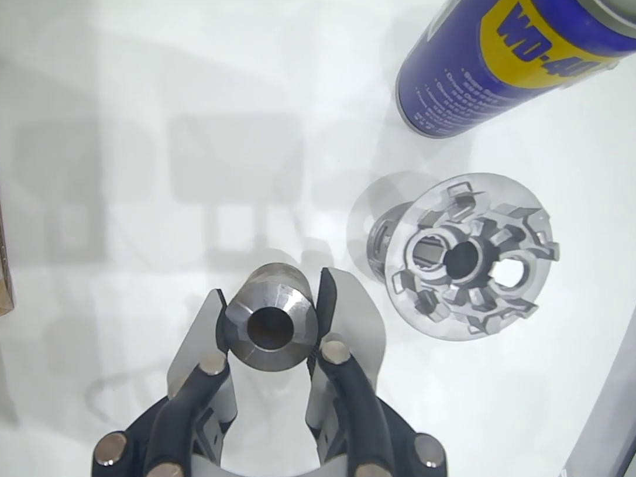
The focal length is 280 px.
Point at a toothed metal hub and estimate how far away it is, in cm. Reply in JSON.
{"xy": [471, 262], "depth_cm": 10.1}
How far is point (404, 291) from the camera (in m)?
0.100
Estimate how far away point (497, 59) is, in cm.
7.0
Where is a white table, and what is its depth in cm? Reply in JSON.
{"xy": [150, 116], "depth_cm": 14.0}
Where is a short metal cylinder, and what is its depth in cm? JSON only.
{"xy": [271, 329], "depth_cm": 10.3}
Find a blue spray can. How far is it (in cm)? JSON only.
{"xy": [501, 47], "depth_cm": 6.7}
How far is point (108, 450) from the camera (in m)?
0.064
